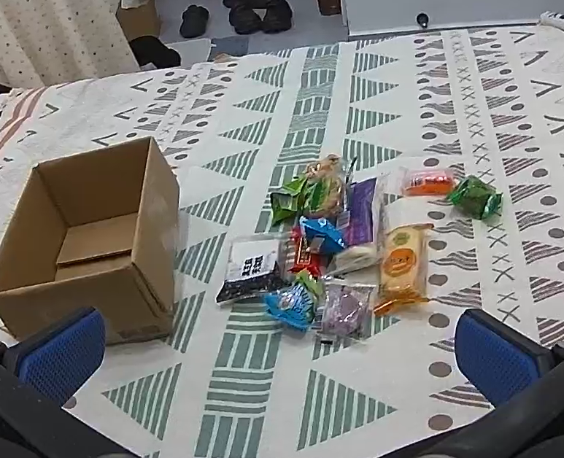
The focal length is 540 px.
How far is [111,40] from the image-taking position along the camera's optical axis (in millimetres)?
1191

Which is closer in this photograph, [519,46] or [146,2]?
[519,46]

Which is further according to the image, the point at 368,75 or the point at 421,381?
the point at 368,75

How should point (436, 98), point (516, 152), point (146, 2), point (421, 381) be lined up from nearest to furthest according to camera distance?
point (421, 381)
point (516, 152)
point (436, 98)
point (146, 2)

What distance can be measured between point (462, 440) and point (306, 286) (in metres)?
0.413

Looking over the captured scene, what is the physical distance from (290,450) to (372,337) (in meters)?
0.116

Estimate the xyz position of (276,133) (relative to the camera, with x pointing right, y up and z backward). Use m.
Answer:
(-0.007, 0.126, -0.709)

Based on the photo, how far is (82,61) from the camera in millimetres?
1116

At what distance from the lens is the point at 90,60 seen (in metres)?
1.130

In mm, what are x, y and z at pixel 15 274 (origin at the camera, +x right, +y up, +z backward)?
(-256, -48, -482)

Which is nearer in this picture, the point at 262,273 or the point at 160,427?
the point at 160,427

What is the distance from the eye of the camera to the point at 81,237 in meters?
0.593

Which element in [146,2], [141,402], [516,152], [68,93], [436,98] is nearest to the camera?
[141,402]

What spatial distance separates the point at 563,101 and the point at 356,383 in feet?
1.472

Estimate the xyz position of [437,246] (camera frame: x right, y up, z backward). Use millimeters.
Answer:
(145, -17, -495)

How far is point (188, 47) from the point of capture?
6.874 feet

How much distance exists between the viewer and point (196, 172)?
0.671m

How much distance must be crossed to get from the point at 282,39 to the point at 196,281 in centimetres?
166.9

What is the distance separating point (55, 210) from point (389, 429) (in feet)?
1.425

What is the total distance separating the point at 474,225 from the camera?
1.667 ft

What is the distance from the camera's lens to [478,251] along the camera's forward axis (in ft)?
1.573

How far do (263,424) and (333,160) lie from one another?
31.7 cm

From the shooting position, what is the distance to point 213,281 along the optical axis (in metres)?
0.519
